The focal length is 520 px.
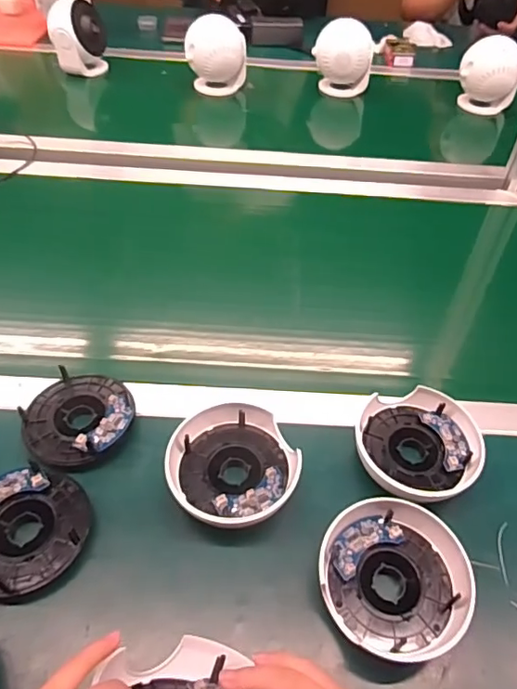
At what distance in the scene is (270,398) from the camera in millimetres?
560

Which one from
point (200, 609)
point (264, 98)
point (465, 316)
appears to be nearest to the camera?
point (200, 609)

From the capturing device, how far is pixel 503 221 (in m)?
0.907

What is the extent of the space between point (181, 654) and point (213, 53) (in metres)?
1.041

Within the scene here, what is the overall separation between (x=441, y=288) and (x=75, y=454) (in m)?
0.846

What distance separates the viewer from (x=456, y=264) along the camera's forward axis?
3.458 ft

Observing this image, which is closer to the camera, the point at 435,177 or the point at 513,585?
the point at 513,585

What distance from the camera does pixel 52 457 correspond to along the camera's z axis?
48.5 centimetres

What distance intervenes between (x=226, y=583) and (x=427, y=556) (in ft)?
0.554

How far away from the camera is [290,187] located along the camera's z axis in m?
1.071

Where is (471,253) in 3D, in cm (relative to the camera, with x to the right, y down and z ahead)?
(42.5, -18.3, 100.7)

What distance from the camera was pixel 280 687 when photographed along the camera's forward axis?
299mm

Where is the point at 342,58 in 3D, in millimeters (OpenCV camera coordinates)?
(171, -582, 1034)

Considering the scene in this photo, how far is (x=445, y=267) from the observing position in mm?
1070

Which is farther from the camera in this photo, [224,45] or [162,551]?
[224,45]

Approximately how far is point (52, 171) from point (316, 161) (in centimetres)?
48.4

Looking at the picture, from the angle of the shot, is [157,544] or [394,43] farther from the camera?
[394,43]

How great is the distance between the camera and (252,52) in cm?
129.2

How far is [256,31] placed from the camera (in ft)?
4.146

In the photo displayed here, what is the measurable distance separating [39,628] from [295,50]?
1.328 metres

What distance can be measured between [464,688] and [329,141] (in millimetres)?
1054

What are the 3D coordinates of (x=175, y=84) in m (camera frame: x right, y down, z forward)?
(-0.182, -0.583, 1.160)

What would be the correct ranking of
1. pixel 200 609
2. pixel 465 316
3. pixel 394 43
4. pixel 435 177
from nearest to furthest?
1. pixel 200 609
2. pixel 435 177
3. pixel 465 316
4. pixel 394 43
